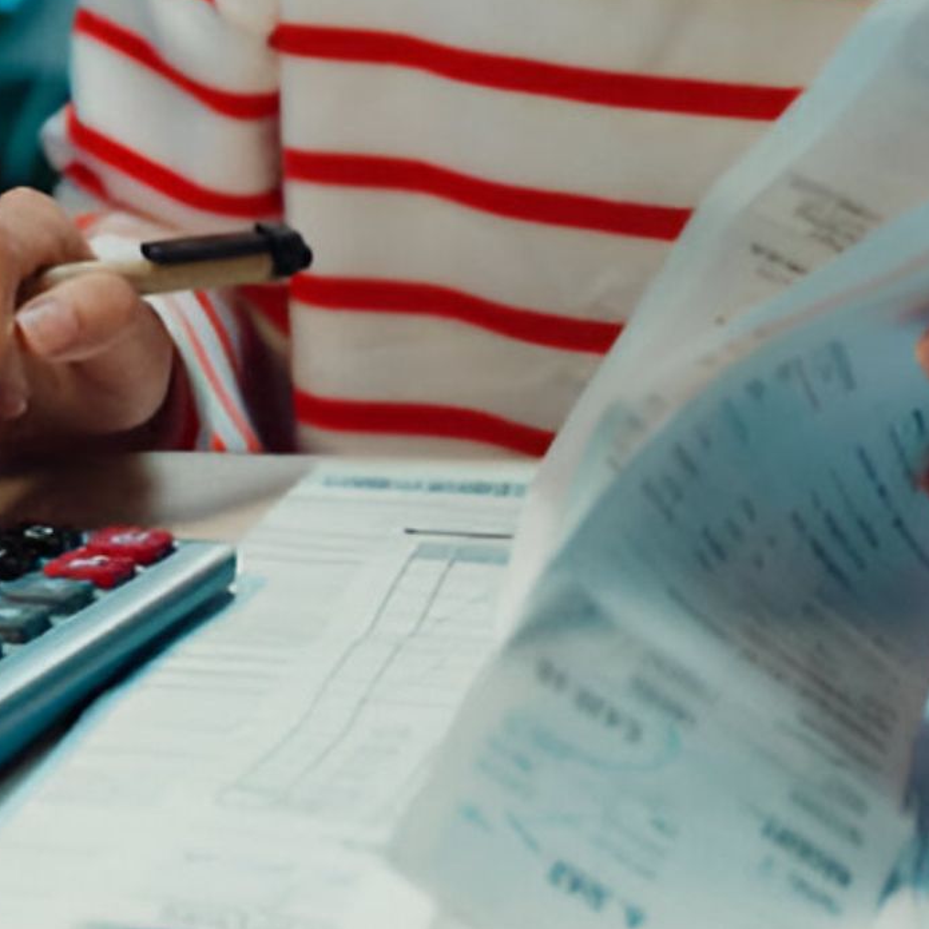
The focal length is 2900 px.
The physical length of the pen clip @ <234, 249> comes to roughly 5 centimetres.
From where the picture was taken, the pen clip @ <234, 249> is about 77 centimetres away.
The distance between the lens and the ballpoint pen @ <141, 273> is 77 centimetres.
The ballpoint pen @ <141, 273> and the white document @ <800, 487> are 27 centimetres apart.
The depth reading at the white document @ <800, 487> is 56 centimetres.
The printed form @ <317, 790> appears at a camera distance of 58 centimetres.
